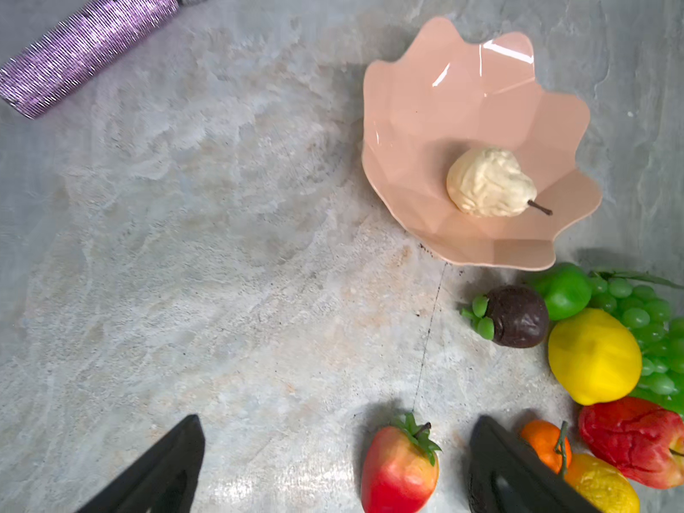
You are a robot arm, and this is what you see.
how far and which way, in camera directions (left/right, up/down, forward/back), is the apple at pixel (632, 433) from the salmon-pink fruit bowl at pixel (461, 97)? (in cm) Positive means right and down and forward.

[12.0, 32.2, -7.8]

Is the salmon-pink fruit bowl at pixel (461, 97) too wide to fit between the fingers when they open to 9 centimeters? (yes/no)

yes

